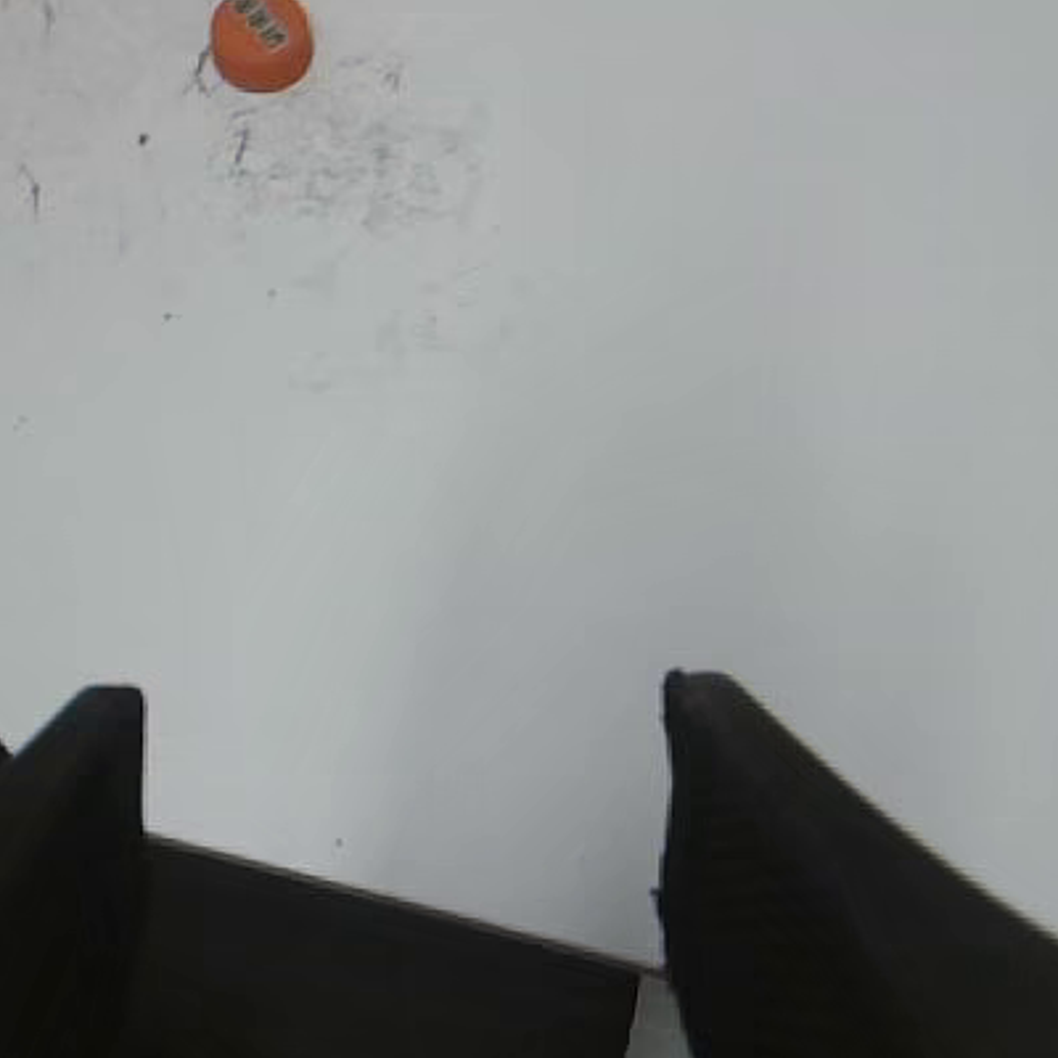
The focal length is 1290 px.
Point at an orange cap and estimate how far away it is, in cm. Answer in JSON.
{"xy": [260, 27], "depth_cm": 37.6}
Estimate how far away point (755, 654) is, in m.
0.32
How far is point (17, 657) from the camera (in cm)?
31.8
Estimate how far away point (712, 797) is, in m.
0.10
